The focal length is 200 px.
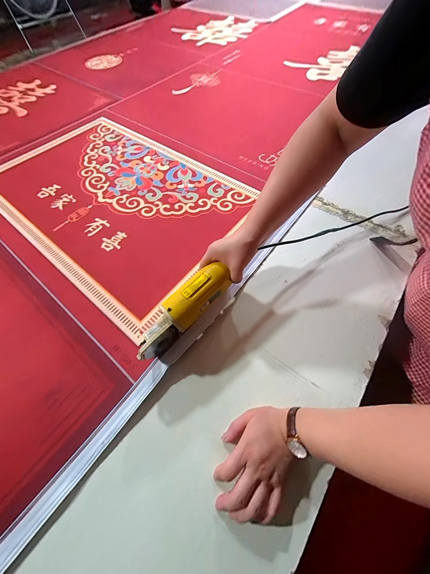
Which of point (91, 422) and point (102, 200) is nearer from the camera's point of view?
point (91, 422)

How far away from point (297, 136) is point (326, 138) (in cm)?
4.1

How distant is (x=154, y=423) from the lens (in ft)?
1.060

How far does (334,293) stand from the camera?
415mm

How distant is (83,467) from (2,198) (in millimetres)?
717

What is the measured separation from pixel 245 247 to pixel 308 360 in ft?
0.775

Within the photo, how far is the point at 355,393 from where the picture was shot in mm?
332

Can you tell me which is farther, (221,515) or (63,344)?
(63,344)

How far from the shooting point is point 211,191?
0.567m

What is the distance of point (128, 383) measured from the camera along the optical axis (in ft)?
1.116

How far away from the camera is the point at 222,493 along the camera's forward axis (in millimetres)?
276

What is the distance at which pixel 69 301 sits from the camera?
42.0 cm

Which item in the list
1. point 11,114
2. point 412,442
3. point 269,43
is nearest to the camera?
point 412,442

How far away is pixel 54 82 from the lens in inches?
34.67

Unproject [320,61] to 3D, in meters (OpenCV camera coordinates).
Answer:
(0.507, -1.084, 0.952)

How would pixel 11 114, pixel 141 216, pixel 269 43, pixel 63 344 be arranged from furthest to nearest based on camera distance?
pixel 269 43 > pixel 11 114 > pixel 141 216 > pixel 63 344

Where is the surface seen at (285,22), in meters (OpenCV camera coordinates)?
(0.431, -1.627, 1.214)

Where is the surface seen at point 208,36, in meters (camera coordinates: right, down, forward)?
(-0.039, -1.504, 1.186)

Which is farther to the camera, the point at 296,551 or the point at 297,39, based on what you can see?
the point at 297,39

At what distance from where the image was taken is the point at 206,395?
1.115 feet

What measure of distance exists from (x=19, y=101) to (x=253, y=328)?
4.331ft

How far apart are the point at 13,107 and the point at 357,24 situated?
184.3cm

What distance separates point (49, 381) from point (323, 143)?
587 mm
